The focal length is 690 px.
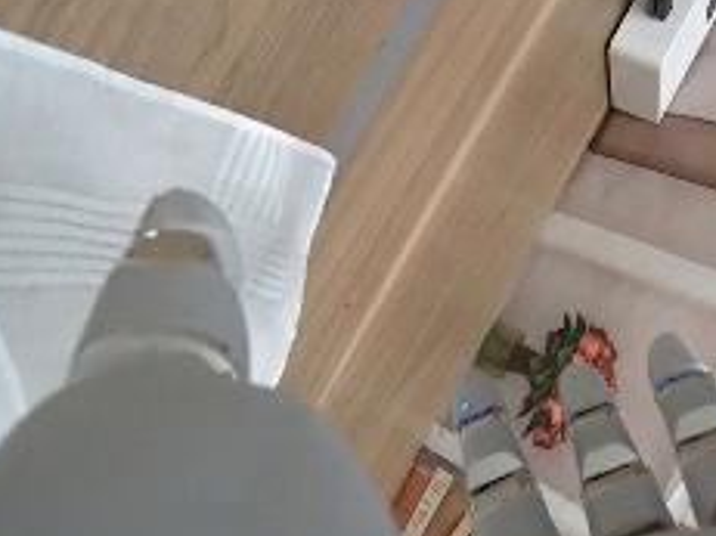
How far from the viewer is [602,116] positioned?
0.555 metres

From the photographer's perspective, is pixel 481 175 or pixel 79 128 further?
pixel 481 175

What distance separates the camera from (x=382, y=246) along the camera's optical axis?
0.371 m

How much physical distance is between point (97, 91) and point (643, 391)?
380mm

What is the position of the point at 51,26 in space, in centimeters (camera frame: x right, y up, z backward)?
(-7.6, 5.6, -20.6)

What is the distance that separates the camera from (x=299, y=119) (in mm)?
289

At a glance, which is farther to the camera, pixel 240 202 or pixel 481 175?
pixel 481 175

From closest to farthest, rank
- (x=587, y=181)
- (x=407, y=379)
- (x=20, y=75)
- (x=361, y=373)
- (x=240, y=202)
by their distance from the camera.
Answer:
(x=20, y=75)
(x=240, y=202)
(x=361, y=373)
(x=407, y=379)
(x=587, y=181)

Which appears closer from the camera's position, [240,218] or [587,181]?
[240,218]

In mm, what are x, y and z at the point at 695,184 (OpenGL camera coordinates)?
(254, 59, -489)

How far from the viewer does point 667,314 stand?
18.32 inches

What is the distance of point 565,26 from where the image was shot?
0.443 meters

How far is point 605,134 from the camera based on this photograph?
0.547 m

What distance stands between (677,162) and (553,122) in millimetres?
108

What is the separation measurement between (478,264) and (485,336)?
0.076m

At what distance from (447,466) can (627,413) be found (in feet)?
0.457

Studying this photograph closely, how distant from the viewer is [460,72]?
0.367 meters

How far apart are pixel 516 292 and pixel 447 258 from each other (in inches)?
4.66

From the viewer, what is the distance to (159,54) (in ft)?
0.760

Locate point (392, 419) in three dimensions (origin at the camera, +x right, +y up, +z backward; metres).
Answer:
(0.025, -0.095, -0.462)

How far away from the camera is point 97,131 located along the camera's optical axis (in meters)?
0.225

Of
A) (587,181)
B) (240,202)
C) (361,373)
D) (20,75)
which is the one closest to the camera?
(20,75)

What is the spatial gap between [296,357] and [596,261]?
26.6 centimetres
